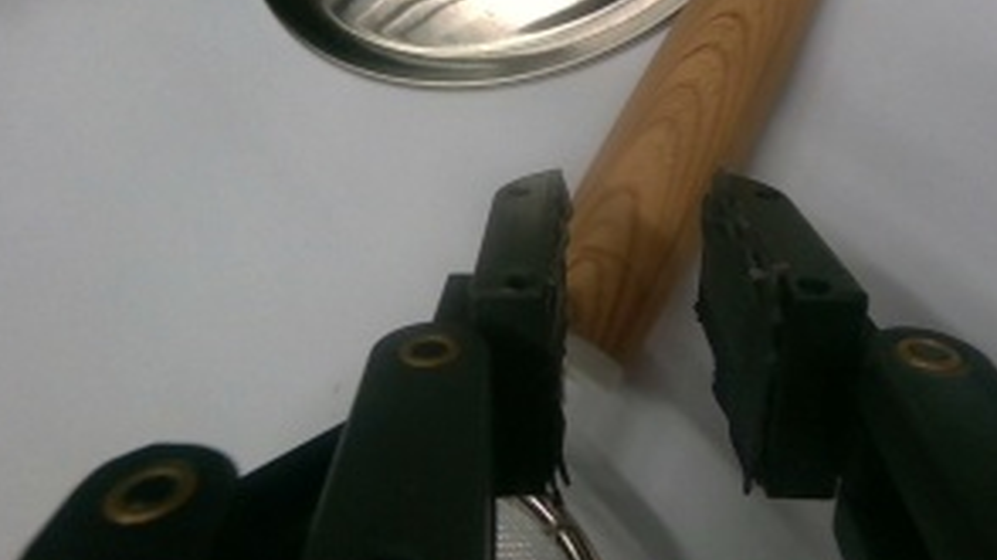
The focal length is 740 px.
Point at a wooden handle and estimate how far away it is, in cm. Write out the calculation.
Position in the image: (700, 103)
Endpoints: (649, 70), (756, 128)
Size in pixels = sqrt((756 - 649)^2 + (128 - 70)^2) = 122 px
Actual size: about 2.2 cm
Depth = focal length * actual size / size in pixels = 740 * 2.2 / 122 = 13.3 cm
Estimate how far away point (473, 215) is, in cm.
15.5
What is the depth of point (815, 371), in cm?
7.5
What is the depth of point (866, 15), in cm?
15.3
